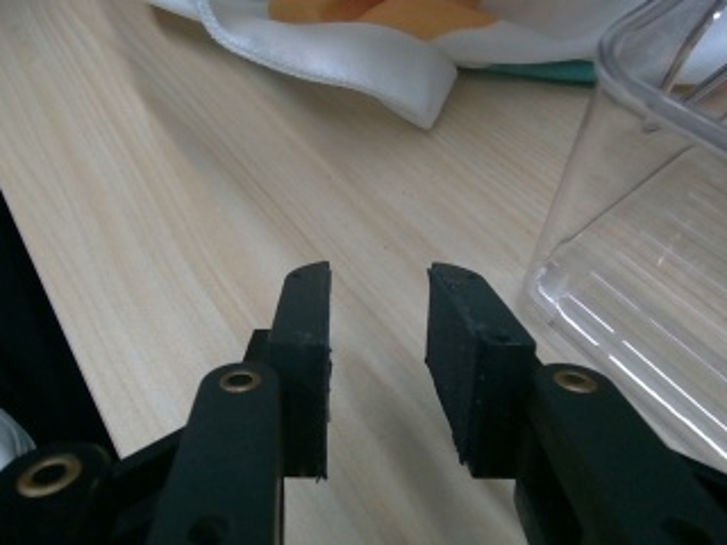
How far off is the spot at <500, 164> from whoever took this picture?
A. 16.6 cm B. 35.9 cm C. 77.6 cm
A
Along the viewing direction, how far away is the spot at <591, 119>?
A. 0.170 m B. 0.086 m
A
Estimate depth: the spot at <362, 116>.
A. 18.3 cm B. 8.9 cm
A
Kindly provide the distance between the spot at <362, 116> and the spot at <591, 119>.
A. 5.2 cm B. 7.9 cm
B
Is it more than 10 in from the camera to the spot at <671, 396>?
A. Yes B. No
B
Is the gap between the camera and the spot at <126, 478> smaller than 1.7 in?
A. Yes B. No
B
